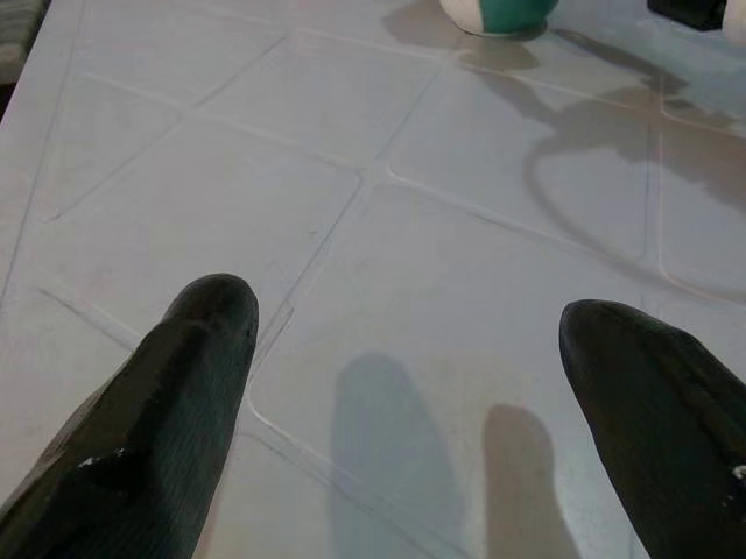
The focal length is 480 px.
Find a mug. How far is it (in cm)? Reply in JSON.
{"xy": [480, 22], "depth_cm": 27.5}
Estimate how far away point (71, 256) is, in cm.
17.5
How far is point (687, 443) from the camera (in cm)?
6.5
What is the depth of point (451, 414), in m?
0.133
